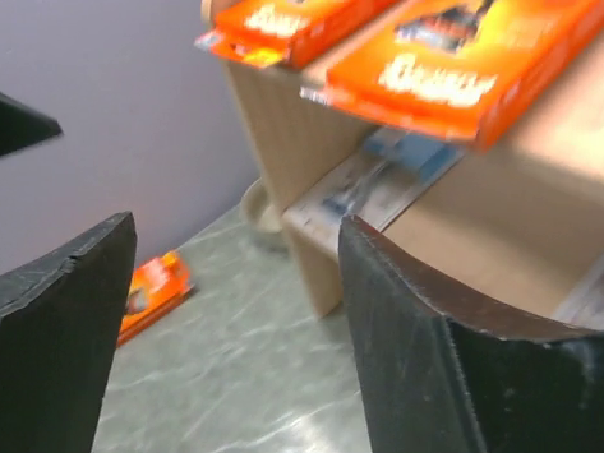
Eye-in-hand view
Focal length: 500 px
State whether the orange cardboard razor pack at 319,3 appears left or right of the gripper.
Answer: right
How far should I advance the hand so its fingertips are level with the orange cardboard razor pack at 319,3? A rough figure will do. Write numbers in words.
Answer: twenty-six centimetres
